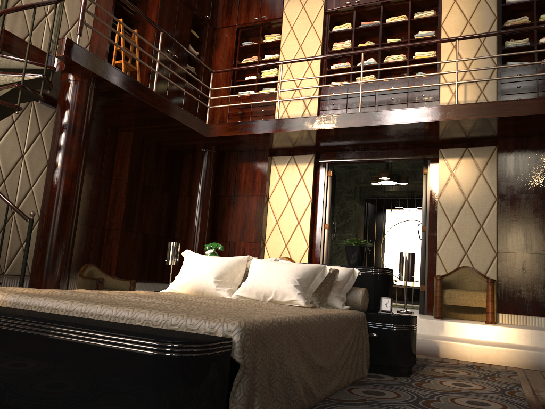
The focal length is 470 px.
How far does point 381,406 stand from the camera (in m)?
2.08

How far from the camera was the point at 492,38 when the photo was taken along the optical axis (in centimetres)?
534

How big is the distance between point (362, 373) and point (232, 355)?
4.86 ft

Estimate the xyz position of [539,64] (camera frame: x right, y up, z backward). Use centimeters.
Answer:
(292, 153, -516)

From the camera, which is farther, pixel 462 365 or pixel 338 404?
pixel 462 365

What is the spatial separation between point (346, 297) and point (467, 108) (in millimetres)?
2601

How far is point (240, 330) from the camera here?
4.82 feet

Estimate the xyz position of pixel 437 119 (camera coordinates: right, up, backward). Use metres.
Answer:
(1.64, 0.85, -4.70)

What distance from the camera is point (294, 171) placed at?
6.06 meters

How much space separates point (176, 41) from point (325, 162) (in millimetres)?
2316

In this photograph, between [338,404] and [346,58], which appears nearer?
[338,404]

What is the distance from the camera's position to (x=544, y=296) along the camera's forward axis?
15.1 ft

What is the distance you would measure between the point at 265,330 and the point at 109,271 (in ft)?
14.5

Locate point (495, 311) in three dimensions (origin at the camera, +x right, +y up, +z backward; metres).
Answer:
(2.09, -1.00, -4.43)

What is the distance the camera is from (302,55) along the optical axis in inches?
249

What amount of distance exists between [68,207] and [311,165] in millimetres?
3008

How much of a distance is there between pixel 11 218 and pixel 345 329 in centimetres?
366

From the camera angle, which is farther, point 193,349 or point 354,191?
point 354,191

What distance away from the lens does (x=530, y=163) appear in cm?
487

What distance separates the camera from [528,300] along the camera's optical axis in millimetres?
4655

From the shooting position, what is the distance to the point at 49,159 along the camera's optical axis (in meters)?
4.11

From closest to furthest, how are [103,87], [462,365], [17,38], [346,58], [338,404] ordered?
[338,404] → [462,365] → [17,38] → [103,87] → [346,58]

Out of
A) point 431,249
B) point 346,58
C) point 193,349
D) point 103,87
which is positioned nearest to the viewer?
point 193,349
